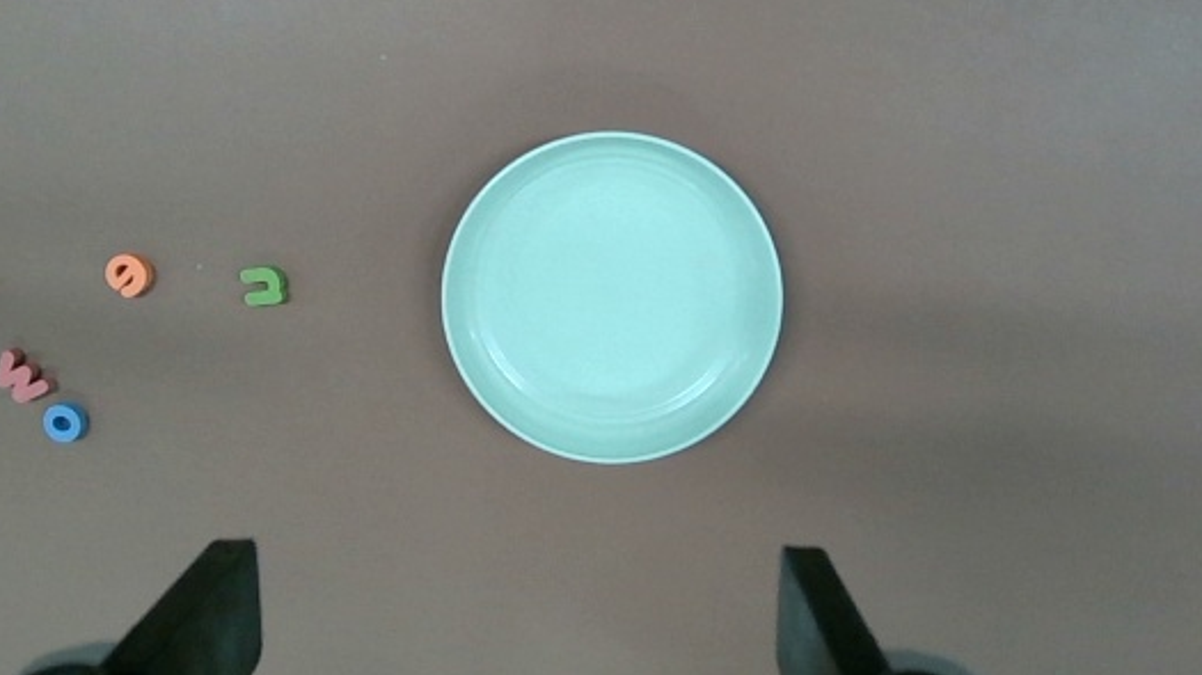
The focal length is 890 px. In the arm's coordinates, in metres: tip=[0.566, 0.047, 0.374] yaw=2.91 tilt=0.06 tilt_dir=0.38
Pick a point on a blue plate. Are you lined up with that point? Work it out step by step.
Blue plate: at (612, 275)
Spot straight below the gripper: (592, 249)
Offset right in the picture: about 0.012 m
Offset up in the picture: about -0.016 m
Picture right, in the arm's axes = (cos(yaw), sin(yaw)) = (cos(2.91), sin(2.91)) = (-0.973, 0.230)
Picture up, in the arm's axes = (-sin(yaw), cos(yaw)) = (-0.230, -0.973)
Move = offset right * picture right + offset up * picture up = 0.012 * (-0.973, 0.230) + (-0.016) * (-0.230, -0.973) = (-0.008, 0.018) m
New position = tip + move = (0.566, 0.047) + (-0.008, 0.018) = (0.558, 0.065) m
Distance to move = sqrt((-0.008)^2 + 0.018^2) = 0.01970 m
Lined up (within 0.02 m)? 0.01970 < 0.02, so yes
